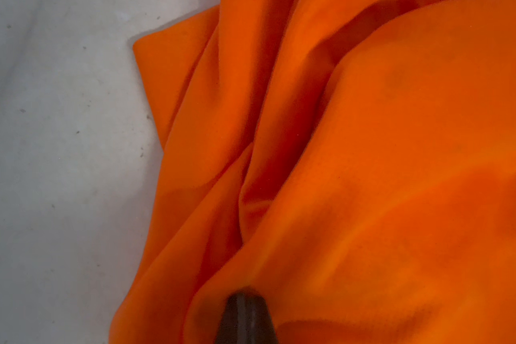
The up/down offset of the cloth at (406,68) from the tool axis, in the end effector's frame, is 7.5cm up.
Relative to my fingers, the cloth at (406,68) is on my right.
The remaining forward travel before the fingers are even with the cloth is 1.9cm.
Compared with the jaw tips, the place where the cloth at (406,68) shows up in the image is higher.
